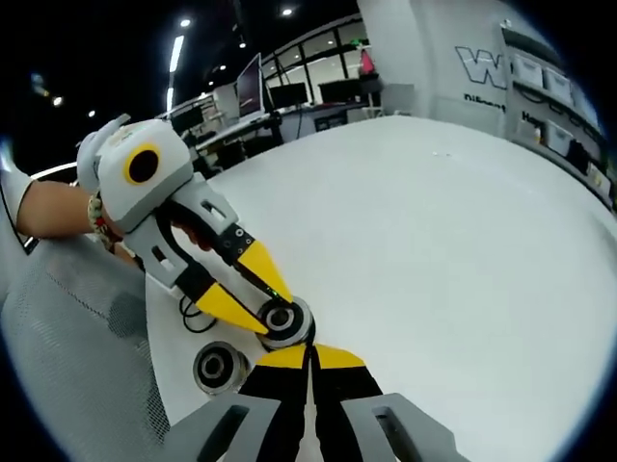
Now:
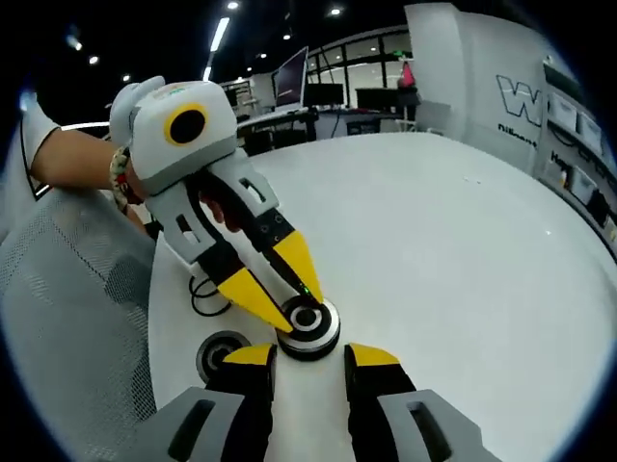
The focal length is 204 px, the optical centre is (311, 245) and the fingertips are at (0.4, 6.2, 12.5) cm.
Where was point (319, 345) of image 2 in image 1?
[295, 341]
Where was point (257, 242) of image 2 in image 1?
[226, 257]
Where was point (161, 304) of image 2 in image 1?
[159, 330]
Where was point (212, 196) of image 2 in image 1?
[183, 222]
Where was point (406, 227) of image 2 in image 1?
[373, 215]
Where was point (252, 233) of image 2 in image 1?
[219, 250]
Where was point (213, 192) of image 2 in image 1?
[182, 218]
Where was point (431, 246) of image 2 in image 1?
[400, 229]
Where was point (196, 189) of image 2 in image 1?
[166, 218]
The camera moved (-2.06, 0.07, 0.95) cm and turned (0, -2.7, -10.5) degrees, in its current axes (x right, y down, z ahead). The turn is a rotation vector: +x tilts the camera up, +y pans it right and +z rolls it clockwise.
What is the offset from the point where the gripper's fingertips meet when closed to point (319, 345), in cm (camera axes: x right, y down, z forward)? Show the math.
Same point in image 1: (295, 341)
Lens distortion: too large to triangulate
Depth: about 11.0 cm
Right of the camera: about 0.5 cm
Down from the camera: about 6.0 cm
From the fingertips = (right, down, depth) - fingertips = (0.5, 6.0, 11.0) - (0.4, 6.2, 12.5) = (0.1, -0.2, -1.5) cm
Is that point where the fingertips would close? yes
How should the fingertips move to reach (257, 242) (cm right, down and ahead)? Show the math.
Same point in image 1: (226, 257)
Lens distortion: too large to triangulate
Depth: about 13.2 cm
Right of the camera = (x - centre x) * depth / focal length = (257 - 311) * 13.2 / 204 = -3.5 cm
Down from the camera = (y - centre y) * depth / focal length = (242 - 245) * 13.2 / 204 = -0.2 cm
From the fingertips = (right, down, depth) - fingertips = (-3.5, -0.2, 13.2) - (0.4, 6.2, 12.5) = (-3.9, -6.4, 0.7) cm
Is that point where the fingertips would close? no
